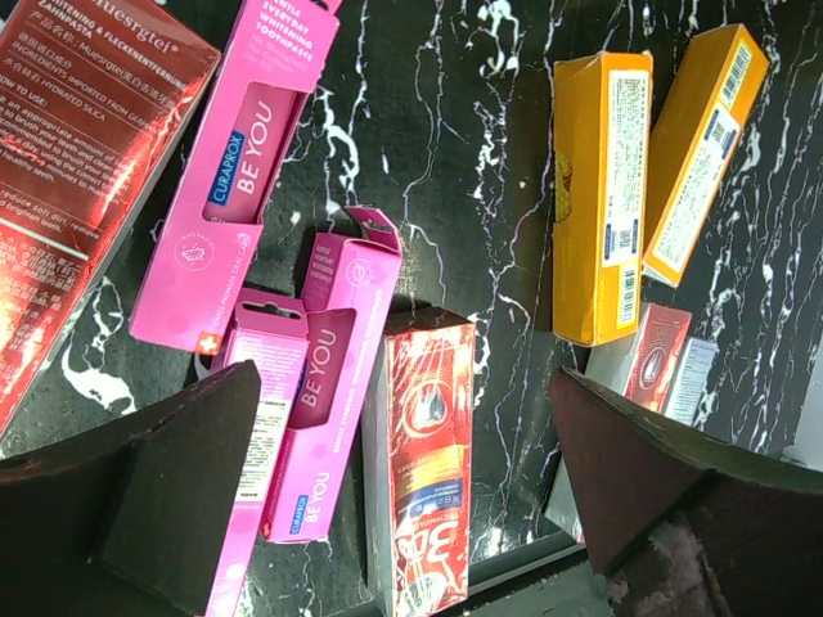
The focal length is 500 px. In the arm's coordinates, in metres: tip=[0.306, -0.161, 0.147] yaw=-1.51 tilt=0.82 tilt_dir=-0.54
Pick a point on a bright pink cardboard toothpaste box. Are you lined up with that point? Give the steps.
Bright pink cardboard toothpaste box: at (266, 333)
Spot straight below the gripper: (284, 306)
Offset right in the picture ≈ -0.013 m
Offset up in the picture ≈ -0.009 m
Picture right, in the arm's axes = (cos(yaw), sin(yaw)) = (cos(-1.51), sin(-1.51)) = (0.061, -0.998)
Picture up, in the arm's axes = (-sin(yaw), cos(yaw)) = (0.998, 0.061)
Move = offset right · picture right + offset up · picture up = -0.013 · (0.061, -0.998) + (-0.009) · (0.998, 0.061) = (-0.010, 0.012) m
New position = tip + move = (0.306, -0.161) + (-0.010, 0.012) = (0.296, -0.149) m
Distance to move = √((-0.010)² + 0.012²) = 0.016 m
Lined up (within 0.02 m)? 0.016 < 0.02, so yes
